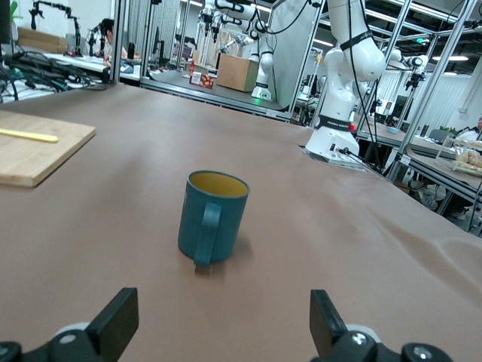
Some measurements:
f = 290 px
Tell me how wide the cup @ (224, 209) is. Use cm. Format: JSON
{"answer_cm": 7.2}
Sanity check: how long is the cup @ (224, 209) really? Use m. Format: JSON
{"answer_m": 0.122}
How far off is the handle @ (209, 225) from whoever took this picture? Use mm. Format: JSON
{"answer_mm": 330}
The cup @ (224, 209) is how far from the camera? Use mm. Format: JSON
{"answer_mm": 342}
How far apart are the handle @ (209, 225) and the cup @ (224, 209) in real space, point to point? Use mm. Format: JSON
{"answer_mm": 27}
